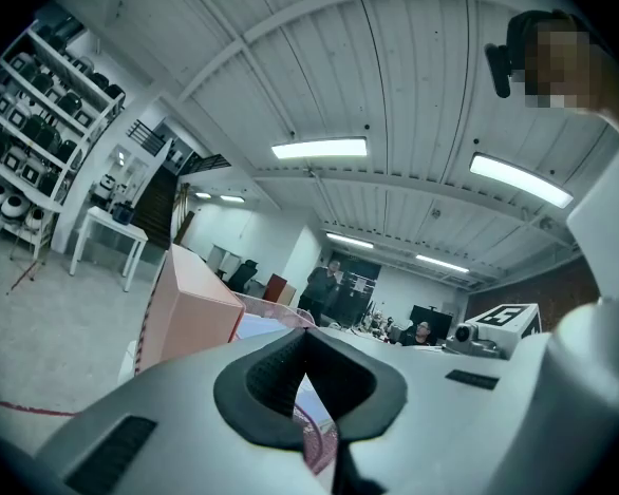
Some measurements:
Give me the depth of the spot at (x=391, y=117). ~4.2 ft
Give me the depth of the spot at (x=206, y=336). ~0.4 ft
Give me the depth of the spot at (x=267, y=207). ~14.4 ft
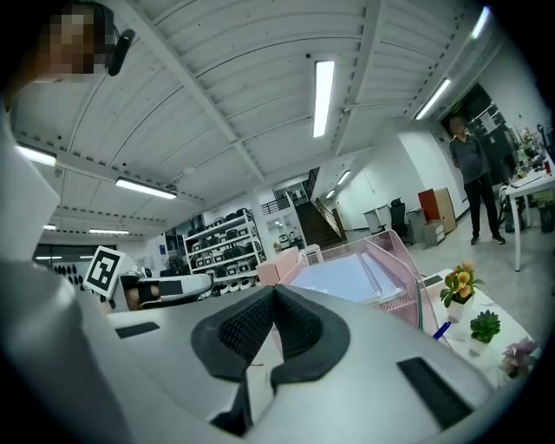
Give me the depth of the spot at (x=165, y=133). ~4.3 ft
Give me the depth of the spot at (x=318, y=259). ~1.5 ft
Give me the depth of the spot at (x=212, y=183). ~10.0 ft
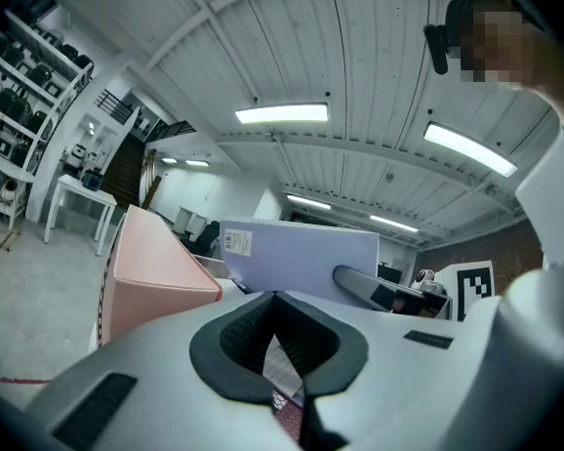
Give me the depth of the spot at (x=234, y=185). ~12.8 ft
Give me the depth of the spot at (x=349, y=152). ~6.3 ft
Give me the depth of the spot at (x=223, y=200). ~12.7 ft
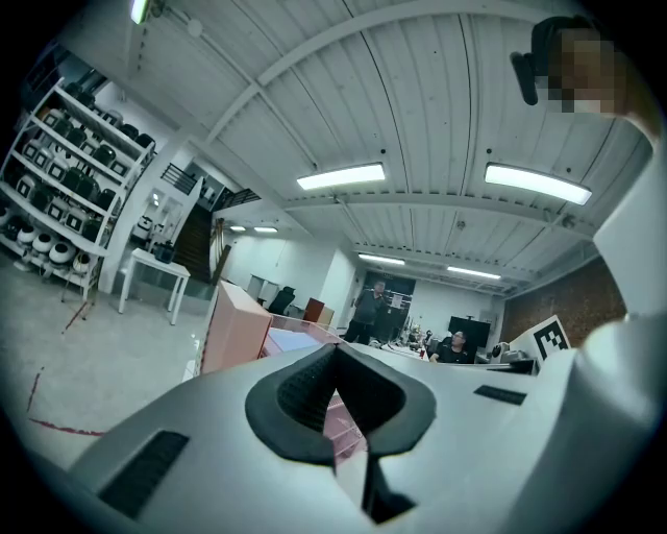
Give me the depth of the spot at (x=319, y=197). ~9.6 ft
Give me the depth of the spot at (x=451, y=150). ~4.0 ft
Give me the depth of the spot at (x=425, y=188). ~6.1 ft
